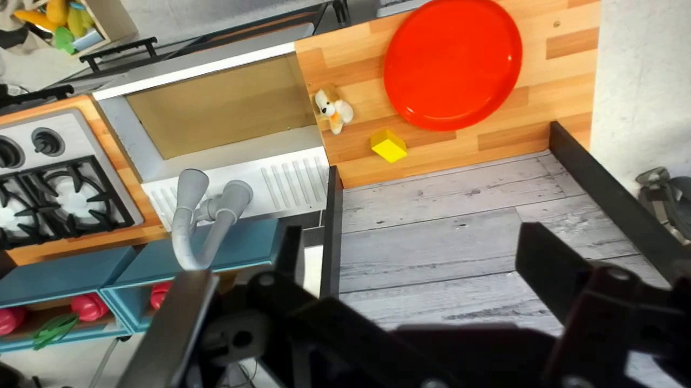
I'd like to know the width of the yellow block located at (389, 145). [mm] 38
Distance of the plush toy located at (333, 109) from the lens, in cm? 53.9
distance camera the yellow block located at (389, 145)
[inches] 22.3
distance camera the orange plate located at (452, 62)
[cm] 53.1
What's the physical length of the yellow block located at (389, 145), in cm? 5.6
